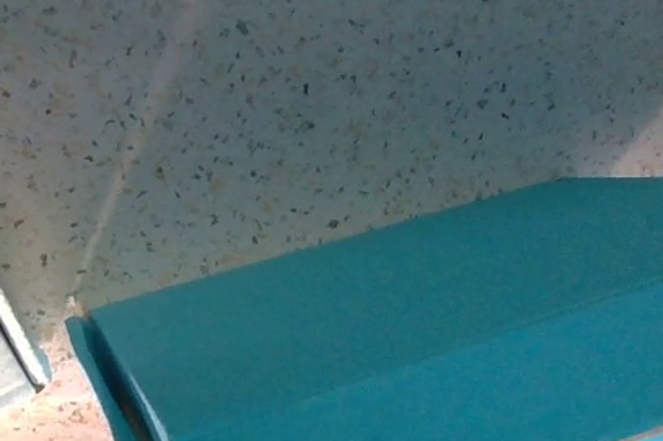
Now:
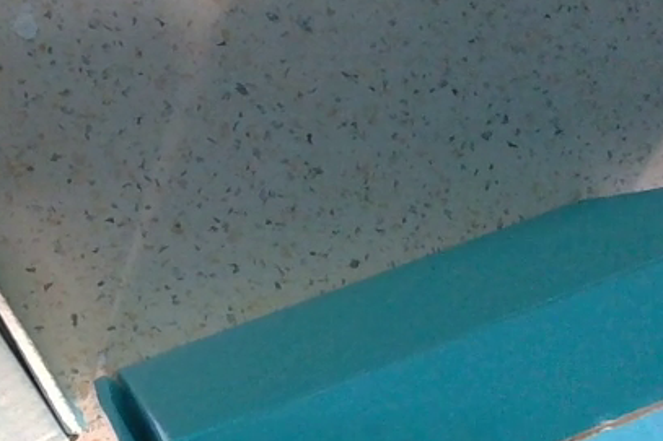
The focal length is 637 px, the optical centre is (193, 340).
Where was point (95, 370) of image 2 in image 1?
[63, 312]
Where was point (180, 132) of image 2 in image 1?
[171, 69]
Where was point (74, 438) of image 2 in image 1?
[39, 388]
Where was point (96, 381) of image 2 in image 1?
[65, 323]
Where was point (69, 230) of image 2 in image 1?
[44, 165]
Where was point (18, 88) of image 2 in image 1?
out of view
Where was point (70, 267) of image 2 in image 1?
[43, 205]
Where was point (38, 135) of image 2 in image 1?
[16, 57]
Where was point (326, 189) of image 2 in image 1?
[316, 145]
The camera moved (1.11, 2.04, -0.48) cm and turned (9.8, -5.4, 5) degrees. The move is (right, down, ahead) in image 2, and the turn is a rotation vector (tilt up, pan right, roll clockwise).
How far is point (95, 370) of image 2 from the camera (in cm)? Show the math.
In image 1: (63, 312)
Lens distortion: small
Without the rotation = (63, 312) rotated by (-9.8, 5.4, -5) degrees = (127, 430)
Shift in y = 430 - 370 = 60 px
Pixels from centre = 430 - 340 = 90 px
Depth = (focal length * move down - pixels from centre * move ahead) / shift = (637 * 2.04 - 90 * (-0.48)) / 60 = (1299.48 - (-43.2)) / 60 = 1342.68 / 60 = 22.4 cm
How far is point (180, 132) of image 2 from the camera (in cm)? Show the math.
In image 1: (171, 69)
Lens distortion: small
Without the rotation = (171, 69) rotated by (-9.8, 5.4, -5) degrees = (213, 190)
Shift in y = 190 - 132 = 58 px
Pixels from centre = 190 - 340 = -150 px
Depth = (focal length * move down - pixels from centre * move ahead) / shift = (637 * 2.04 - (-150) * (-0.48)) / 58 = (1299.48 - 72) / 58 = 1227.48 / 58 = 21.2 cm
